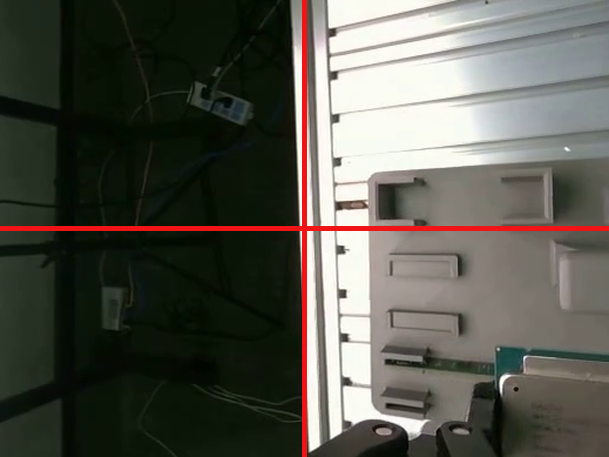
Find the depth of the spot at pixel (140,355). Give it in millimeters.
1405 mm

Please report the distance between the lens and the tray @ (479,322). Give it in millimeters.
296 mm

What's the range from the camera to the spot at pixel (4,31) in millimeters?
1337 mm

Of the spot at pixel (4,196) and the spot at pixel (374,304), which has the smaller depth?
the spot at pixel (374,304)

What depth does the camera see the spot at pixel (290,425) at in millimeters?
1222 mm

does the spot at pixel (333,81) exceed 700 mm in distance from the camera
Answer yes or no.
no

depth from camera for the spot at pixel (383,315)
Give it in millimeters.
316 mm

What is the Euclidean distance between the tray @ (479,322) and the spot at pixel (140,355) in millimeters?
1307 mm

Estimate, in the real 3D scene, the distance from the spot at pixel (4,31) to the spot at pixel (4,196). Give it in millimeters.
491 mm

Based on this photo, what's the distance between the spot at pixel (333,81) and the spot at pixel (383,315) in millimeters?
170 mm

